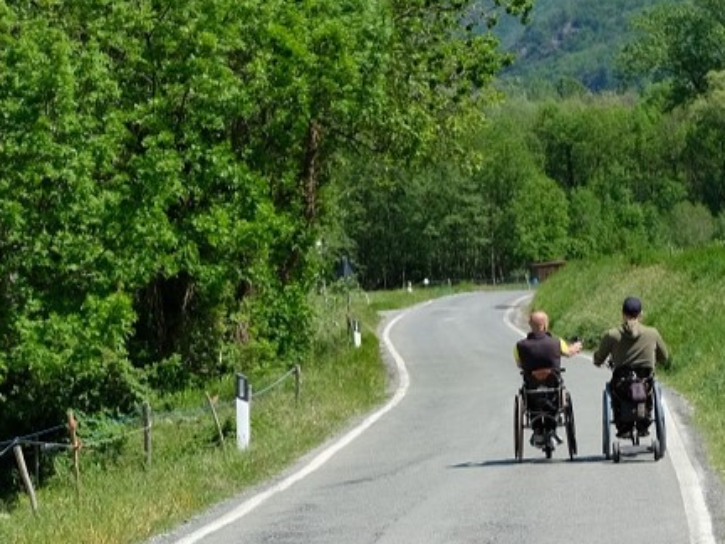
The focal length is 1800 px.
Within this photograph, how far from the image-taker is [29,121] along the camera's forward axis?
1097 inches

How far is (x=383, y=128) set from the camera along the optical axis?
1553 inches

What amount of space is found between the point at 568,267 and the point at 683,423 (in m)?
47.4

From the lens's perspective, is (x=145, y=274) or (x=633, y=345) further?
(x=145, y=274)

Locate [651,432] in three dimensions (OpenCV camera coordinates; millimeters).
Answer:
(3008, 1665, 18640)

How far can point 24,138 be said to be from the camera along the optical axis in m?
27.7

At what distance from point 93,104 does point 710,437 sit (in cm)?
1285

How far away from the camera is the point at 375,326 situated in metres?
65.7

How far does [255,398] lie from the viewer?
29.2 meters

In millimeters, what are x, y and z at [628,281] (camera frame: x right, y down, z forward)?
(7886, 276, 53092)

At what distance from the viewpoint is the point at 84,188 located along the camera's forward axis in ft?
92.3

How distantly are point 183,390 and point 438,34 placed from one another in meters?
11.6

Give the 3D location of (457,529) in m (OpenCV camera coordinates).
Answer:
(0.72, 1.95, 13.65)

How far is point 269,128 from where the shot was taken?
115ft

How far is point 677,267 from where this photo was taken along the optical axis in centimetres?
5019

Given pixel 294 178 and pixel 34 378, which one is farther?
pixel 294 178

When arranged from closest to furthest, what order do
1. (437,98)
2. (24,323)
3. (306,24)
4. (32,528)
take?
(32,528) → (24,323) → (306,24) → (437,98)

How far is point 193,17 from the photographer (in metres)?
31.9

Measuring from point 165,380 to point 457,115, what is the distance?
1230 centimetres

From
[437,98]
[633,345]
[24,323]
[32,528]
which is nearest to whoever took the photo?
[32,528]

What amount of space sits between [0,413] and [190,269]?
4.53 metres

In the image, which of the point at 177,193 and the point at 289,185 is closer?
the point at 177,193

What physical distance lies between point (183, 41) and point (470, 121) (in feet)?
40.9
